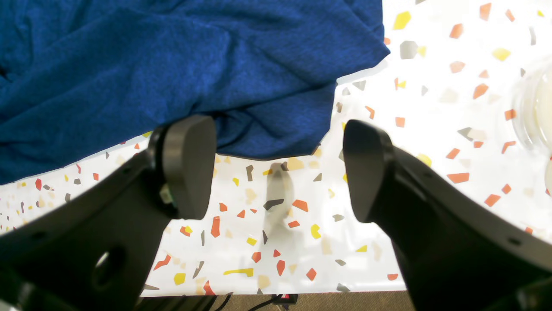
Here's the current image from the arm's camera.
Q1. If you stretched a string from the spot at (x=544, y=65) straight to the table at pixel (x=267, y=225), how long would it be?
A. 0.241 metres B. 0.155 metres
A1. A

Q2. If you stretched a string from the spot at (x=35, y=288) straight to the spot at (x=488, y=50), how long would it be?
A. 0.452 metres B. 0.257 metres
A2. B

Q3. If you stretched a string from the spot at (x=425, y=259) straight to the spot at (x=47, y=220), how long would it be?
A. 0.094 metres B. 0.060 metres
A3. A

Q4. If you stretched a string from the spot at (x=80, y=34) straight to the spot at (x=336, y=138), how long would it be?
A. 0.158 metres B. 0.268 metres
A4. B

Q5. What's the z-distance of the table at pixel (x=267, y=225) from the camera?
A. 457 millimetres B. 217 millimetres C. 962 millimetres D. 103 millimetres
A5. B

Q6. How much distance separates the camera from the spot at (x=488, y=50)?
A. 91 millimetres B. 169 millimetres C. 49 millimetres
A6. B

